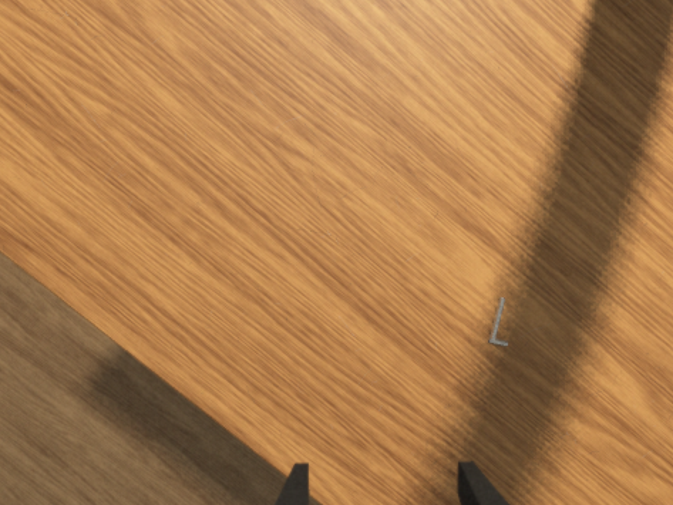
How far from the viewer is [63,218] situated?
1.405 ft

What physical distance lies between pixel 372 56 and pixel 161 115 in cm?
15.5

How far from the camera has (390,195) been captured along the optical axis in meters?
0.426

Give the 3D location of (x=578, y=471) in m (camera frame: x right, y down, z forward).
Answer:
(0.185, 0.167, 0.446)

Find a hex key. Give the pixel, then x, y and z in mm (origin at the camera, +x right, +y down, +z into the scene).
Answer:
(495,326), at (117, 54, 431)

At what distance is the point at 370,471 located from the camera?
17.57 inches

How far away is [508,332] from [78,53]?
14.41 inches

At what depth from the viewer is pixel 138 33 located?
0.415 m

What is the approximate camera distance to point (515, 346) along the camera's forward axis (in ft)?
1.431

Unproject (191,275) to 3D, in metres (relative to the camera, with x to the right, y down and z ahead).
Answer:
(-0.105, 0.017, 0.432)

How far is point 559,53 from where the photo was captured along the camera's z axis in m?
0.415

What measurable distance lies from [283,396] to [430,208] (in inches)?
6.93

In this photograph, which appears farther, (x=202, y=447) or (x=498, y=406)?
(x=202, y=447)

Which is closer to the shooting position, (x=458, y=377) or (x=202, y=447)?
(x=458, y=377)

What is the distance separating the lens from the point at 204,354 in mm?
438

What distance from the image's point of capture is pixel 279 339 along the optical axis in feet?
1.432

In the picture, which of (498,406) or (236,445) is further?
(236,445)

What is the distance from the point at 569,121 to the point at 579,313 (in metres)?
0.141
